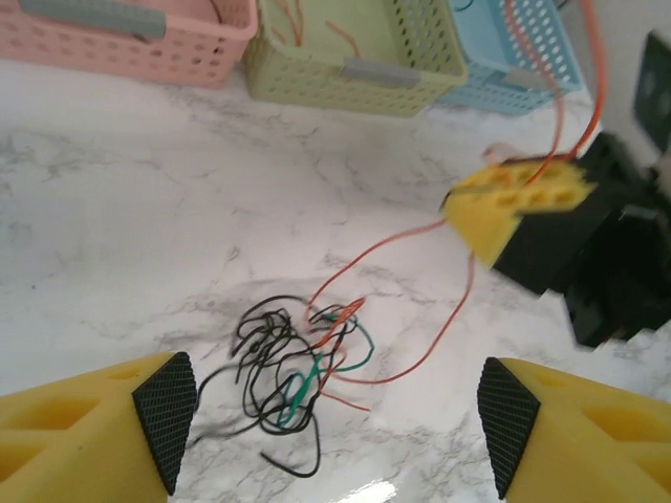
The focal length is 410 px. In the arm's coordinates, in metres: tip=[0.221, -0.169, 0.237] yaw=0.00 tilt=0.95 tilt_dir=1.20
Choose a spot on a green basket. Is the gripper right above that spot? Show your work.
Green basket: at (369, 86)
Where the gripper would land: (191, 391)
Gap right in the image: about 0.119 m
Gap up in the image: about 0.273 m
Image right, in the arm's axes = (cos(yaw), sin(yaw)) = (cos(0.00), sin(0.00)) = (1.000, 0.000)
Image up, in the arm's axes = (-sin(yaw), cos(yaw)) = (0.000, 1.000)
Move = gap right * image right + gap up * image up = 0.119 * (1.000, 0.000) + 0.273 * (0.000, 1.000) = (0.119, 0.273) m
Target = tip + move = (0.221, -0.169) + (0.119, 0.273) = (0.340, 0.104) m
Distance to move = sqrt(0.119^2 + 0.273^2) = 0.298 m
Lined up (within 0.02 m)? 0.298 >= 0.02, so no
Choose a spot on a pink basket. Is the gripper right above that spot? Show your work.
Pink basket: at (196, 49)
Where the gripper would land: (191, 391)
Gap right in the image: about -0.036 m
Gap up in the image: about 0.242 m
Image right, in the arm's axes = (cos(yaw), sin(yaw)) = (cos(0.00), sin(0.00)) = (1.000, 0.000)
Image up, in the arm's axes = (-sin(yaw), cos(yaw)) = (0.000, 1.000)
Move = gap right * image right + gap up * image up = -0.036 * (1.000, 0.000) + 0.242 * (0.000, 1.000) = (-0.036, 0.242) m
Target = tip + move = (0.221, -0.169) + (-0.036, 0.242) = (0.185, 0.073) m
Distance to move = sqrt((-0.036)^2 + 0.242^2) = 0.245 m
Lined up (within 0.02 m)? 0.245 >= 0.02, so no
